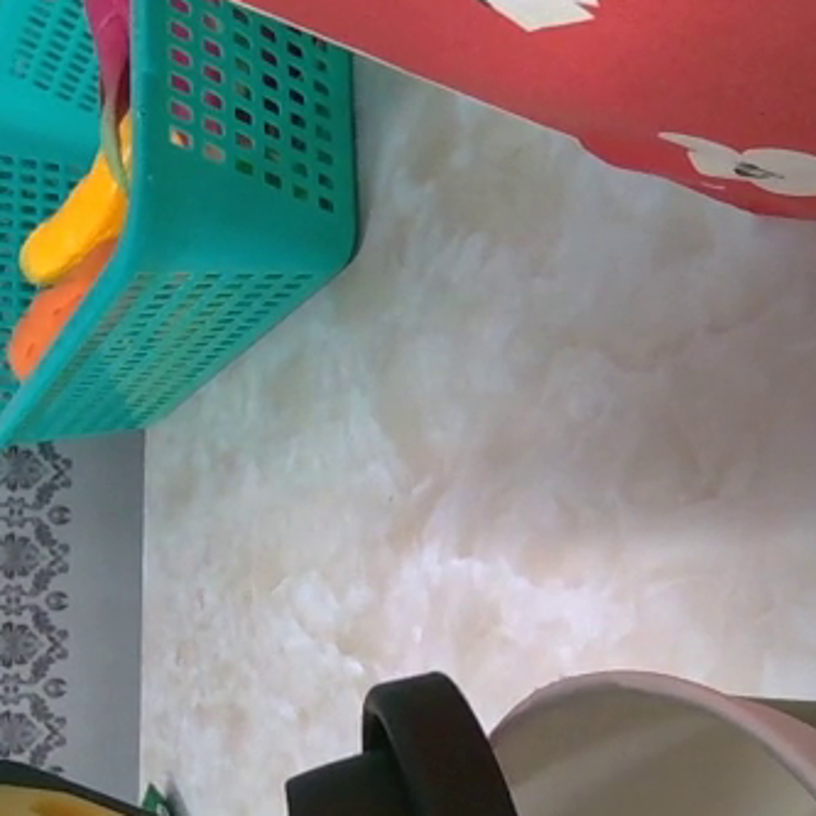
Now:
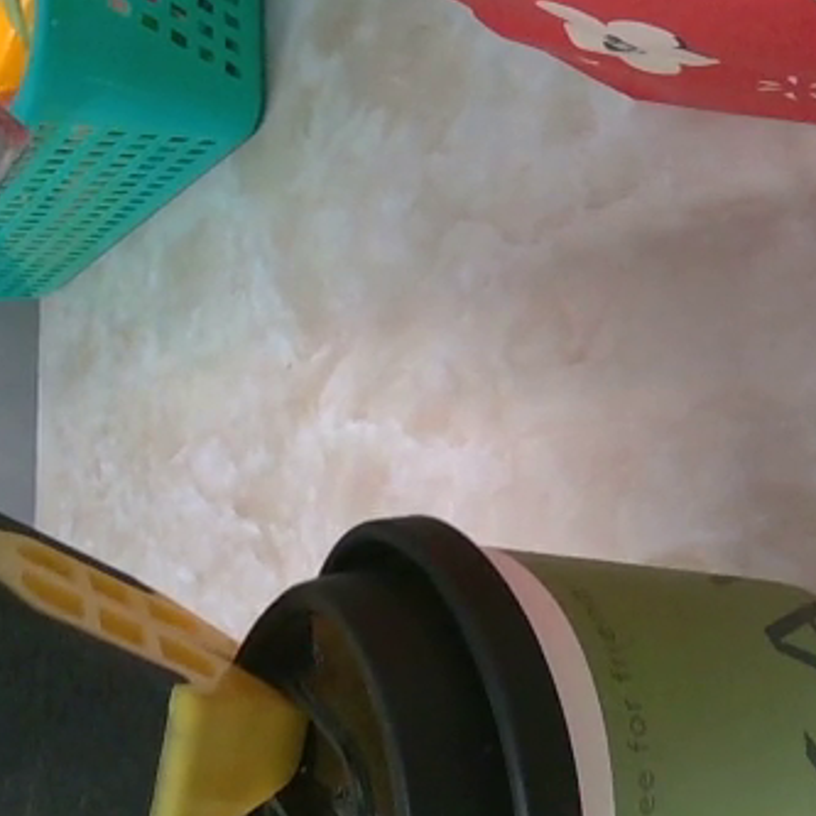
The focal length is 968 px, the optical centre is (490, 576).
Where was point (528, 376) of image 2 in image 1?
[649, 513]
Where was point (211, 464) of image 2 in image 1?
[313, 598]
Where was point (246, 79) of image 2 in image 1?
[339, 212]
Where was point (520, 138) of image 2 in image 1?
[629, 260]
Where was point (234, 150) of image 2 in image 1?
[329, 281]
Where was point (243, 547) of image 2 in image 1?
[347, 686]
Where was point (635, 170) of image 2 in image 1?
[762, 290]
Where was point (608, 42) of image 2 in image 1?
[741, 169]
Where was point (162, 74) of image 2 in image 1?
[257, 216]
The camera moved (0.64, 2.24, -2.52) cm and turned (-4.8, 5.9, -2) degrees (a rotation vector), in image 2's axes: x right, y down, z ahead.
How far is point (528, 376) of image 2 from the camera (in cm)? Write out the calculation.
Match in image 1: (649, 513)
Lens distortion: small
Without the rotation = (649, 513) rotated by (4.8, -5.9, 2) degrees = (552, 436)
Disparity in y = 436 − 376 = 60 px
Pixels from centre = 436 − 576 = -140 px
Depth = (focal length × move down − pixels from centre × move ahead) / disparity = (968 × 2.24 − (-140) × (-2.52)) / 60 = (2168.32 − 352.8) / 60 = 1815.52 / 60 = 30.3 cm
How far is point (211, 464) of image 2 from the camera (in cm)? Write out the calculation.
Match in image 1: (313, 598)
Lens distortion: small
Without the rotation = (313, 598) rotated by (4.8, -5.9, 2) degrees = (208, 508)
Disparity in y = 508 − 464 = 44 px
Pixels from centre = 508 − 576 = -68 px
Depth = (focal length × move down − pixels from centre × move ahead) / disparity = (968 × 2.24 − (-68) × (-2.52)) / 44 = (2168.32 − 171.36) / 44 = 1996.96 / 44 = 45.4 cm
